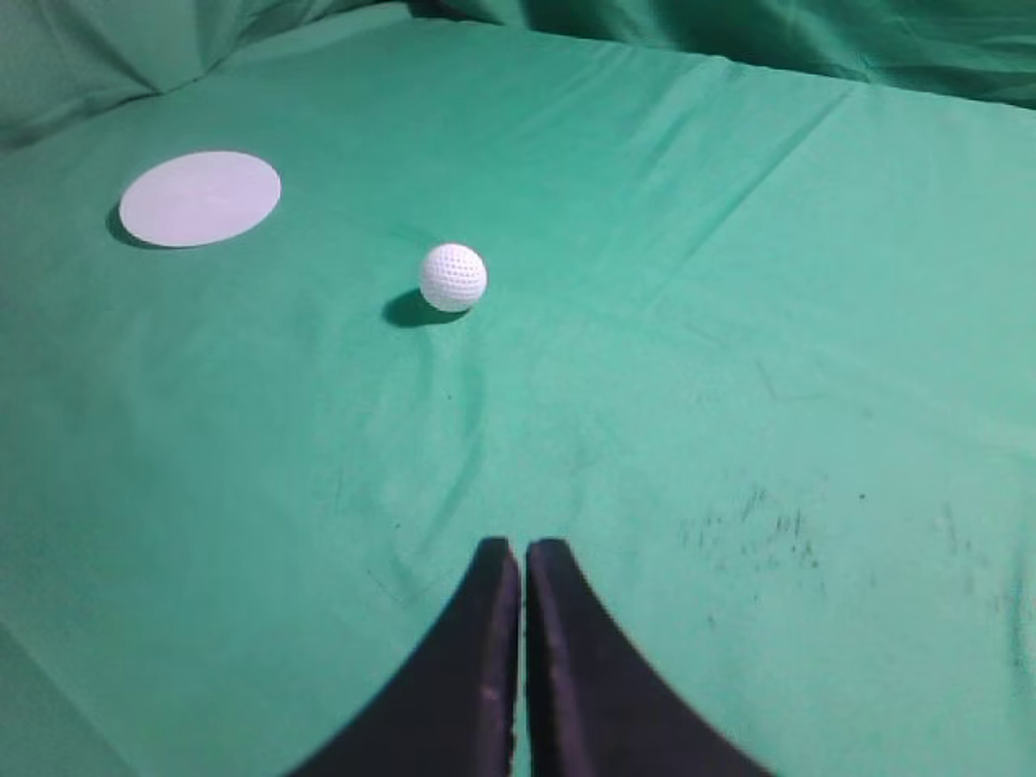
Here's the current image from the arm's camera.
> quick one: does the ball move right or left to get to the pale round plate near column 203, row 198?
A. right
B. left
B
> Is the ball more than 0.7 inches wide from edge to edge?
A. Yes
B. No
A
